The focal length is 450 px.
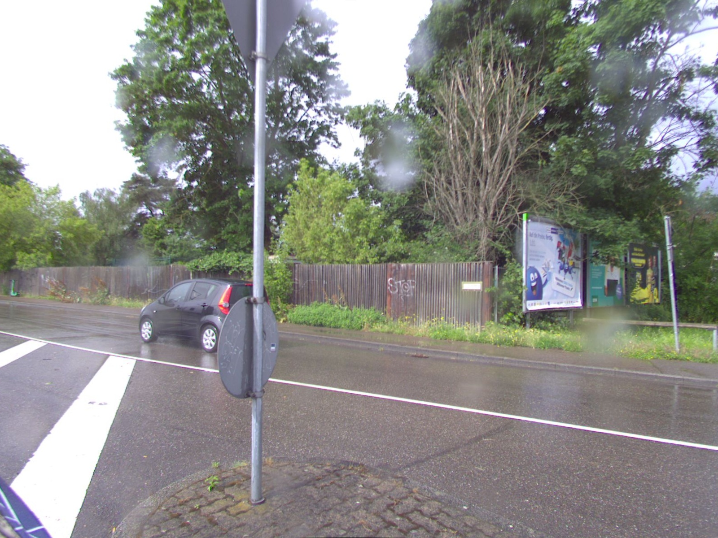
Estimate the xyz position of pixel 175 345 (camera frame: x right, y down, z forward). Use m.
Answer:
(-4.16, 1.69, 10.15)

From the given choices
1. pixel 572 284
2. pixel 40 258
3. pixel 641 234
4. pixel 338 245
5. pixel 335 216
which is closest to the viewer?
pixel 641 234

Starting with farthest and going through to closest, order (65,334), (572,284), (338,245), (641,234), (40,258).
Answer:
(40,258) > (338,245) > (572,284) > (641,234) > (65,334)

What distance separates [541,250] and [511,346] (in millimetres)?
3572

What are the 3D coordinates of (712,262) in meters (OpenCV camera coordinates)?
(15.74, -0.28, 20.12)

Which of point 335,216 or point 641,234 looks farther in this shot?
point 335,216

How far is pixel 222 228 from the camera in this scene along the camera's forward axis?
31466 millimetres

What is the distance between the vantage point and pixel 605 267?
16254 millimetres

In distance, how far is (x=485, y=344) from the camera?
1116cm

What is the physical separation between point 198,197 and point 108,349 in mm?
21939

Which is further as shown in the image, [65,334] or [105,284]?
[105,284]

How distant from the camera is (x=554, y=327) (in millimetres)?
12574

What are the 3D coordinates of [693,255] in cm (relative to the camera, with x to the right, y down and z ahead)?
(1514, -58, 2039)

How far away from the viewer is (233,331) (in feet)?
30.1

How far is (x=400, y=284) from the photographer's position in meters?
13.6

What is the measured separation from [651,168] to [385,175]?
1006 cm

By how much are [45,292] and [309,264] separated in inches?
719

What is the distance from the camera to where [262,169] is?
260 centimetres

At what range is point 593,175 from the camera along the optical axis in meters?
14.1

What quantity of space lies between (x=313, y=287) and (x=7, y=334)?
8.76 metres

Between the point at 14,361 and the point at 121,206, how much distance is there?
77235mm

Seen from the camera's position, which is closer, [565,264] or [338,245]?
[565,264]

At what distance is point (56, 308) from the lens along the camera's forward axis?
22.3 m
